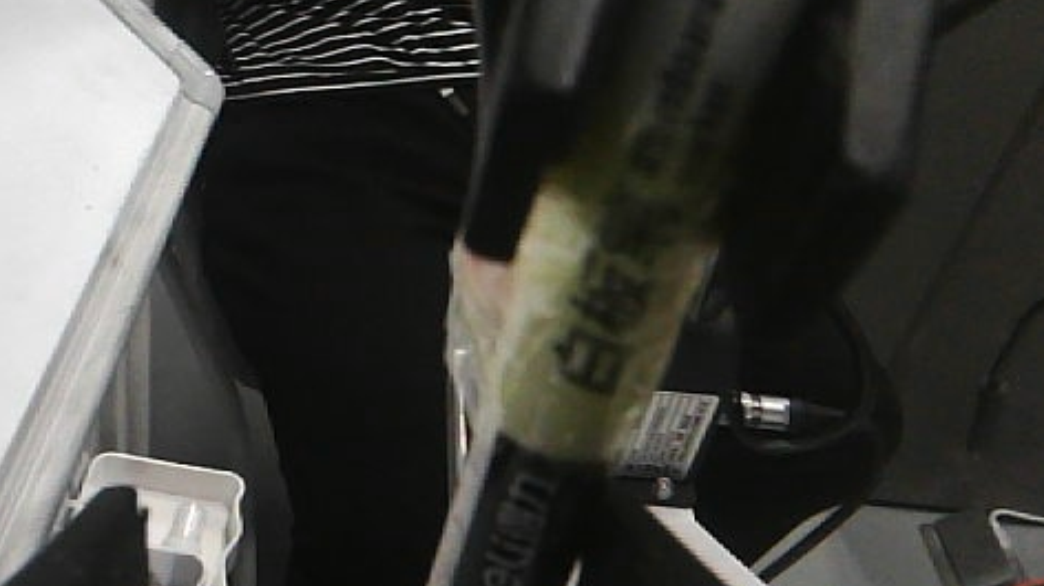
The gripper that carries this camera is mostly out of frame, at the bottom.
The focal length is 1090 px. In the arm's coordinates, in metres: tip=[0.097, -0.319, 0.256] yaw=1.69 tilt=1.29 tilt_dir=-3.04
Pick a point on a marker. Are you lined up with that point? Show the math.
Marker: at (587, 304)
Spot straight below the gripper: (362, 566)
Error right in the picture ≈ 0.015 m
Error up in the picture ≈ -0.004 m
Picture right, in the arm's axes = (cos(yaw), sin(yaw)) = (cos(1.69), sin(1.69)) = (-0.119, 0.993)
Picture up, in the arm's axes = (-sin(yaw), cos(yaw)) = (-0.993, -0.119)
Move = error right × picture right + error up × picture up = 0.015 × (-0.119, 0.993) + (-0.004) × (-0.993, -0.119) = (0.002, 0.015) m
New position = tip + move = (0.097, -0.319) + (0.002, 0.015) = (0.099, -0.304) m
Length of the move = √(0.002² + 0.015²) = 0.015 m
Lined up (within 0.02 m)? 0.015 < 0.02, so yes
